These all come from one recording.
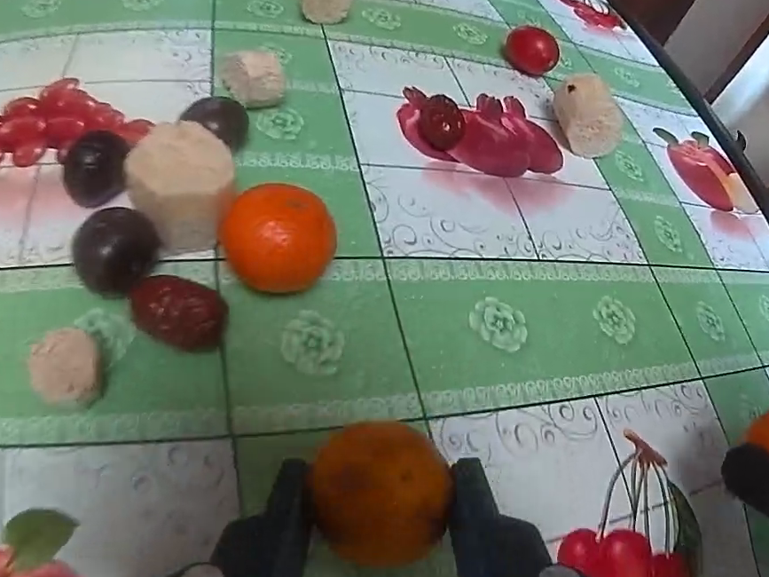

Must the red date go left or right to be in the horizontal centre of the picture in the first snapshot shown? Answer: Right.
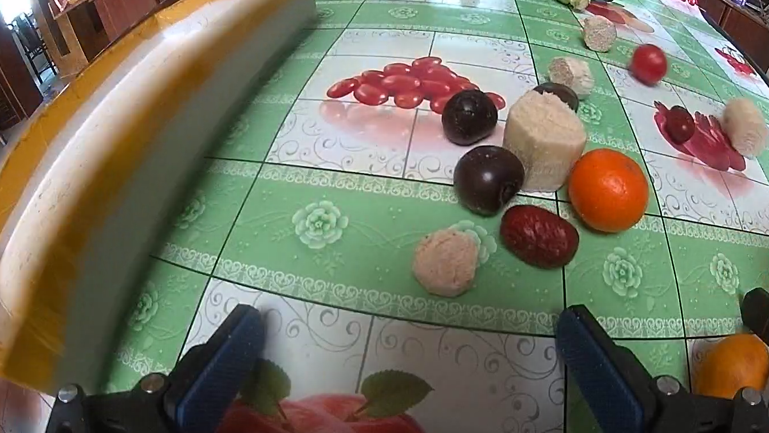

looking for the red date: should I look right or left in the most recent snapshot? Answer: Right.
